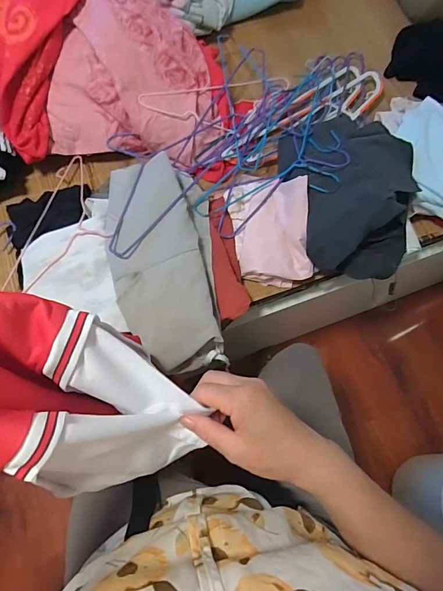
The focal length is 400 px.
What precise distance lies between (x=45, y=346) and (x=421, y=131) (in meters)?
0.796

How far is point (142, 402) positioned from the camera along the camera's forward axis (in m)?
0.355

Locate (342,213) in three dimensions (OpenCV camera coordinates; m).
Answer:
(0.202, -0.138, 0.668)

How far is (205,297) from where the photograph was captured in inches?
24.51

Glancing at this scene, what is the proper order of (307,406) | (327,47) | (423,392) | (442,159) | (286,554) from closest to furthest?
(286,554) < (307,406) < (442,159) < (327,47) < (423,392)

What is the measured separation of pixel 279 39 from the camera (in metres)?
1.007

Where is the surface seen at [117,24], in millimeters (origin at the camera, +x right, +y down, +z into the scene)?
(-192, -500, 735)

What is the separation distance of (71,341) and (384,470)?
1053 millimetres

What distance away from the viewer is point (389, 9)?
3.301 ft

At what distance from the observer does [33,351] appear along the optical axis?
313mm

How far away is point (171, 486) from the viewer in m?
0.536

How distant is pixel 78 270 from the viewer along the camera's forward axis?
26.36 inches

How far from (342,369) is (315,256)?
1.892ft

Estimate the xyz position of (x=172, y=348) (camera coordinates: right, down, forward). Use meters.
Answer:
(-0.075, 0.083, 0.619)

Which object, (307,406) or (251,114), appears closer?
(307,406)

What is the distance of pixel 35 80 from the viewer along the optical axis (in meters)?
0.741

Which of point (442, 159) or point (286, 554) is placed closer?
point (286, 554)

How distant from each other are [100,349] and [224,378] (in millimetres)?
114

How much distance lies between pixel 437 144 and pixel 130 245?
2.003 feet

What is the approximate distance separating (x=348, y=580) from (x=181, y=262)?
45.5 centimetres

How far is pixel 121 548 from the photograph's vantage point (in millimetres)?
362

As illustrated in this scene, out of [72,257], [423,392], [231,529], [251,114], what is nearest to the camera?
[231,529]
